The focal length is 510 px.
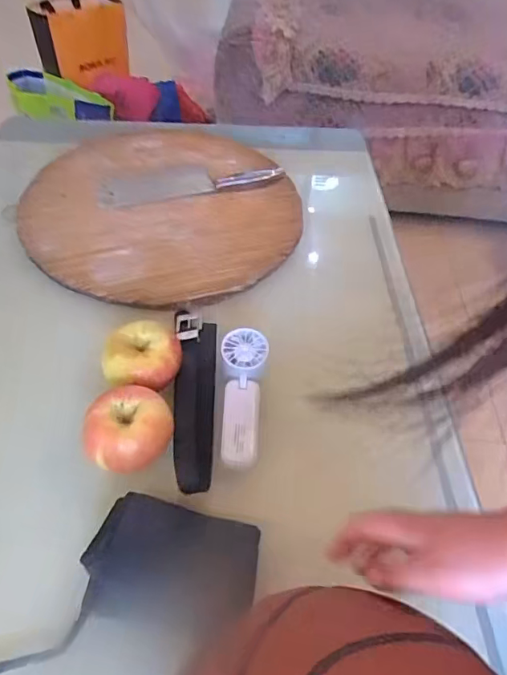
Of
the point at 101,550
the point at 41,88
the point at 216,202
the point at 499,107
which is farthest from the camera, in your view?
the point at 41,88

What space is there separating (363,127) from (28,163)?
886mm

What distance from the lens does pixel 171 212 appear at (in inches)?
30.48

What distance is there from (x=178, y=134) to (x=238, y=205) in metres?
0.238

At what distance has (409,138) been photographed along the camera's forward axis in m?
1.377

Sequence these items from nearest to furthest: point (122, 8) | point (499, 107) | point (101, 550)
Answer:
point (101, 550) → point (499, 107) → point (122, 8)

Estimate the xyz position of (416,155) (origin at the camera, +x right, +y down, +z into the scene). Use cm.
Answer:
(45.3, -50.7, 141.0)

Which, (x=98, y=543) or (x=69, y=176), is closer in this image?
(x=98, y=543)

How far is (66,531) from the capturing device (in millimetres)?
661

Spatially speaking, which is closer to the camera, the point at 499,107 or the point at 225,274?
the point at 225,274

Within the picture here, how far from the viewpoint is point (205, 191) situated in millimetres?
819

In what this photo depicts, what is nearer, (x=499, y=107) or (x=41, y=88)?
(x=499, y=107)

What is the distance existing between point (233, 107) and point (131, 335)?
3.336 ft

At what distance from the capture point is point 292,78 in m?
1.268

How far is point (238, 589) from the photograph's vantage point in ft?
1.483

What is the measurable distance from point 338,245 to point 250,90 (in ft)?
2.257

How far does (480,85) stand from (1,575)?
1.513m

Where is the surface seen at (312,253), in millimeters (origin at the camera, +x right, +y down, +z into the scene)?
(94, -134, 810)

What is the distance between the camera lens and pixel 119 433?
483 mm

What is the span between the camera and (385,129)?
1360 mm

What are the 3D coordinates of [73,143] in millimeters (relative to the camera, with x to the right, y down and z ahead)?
(-314, -338, 884)

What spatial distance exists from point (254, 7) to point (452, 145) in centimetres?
64.9

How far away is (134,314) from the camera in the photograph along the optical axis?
670mm
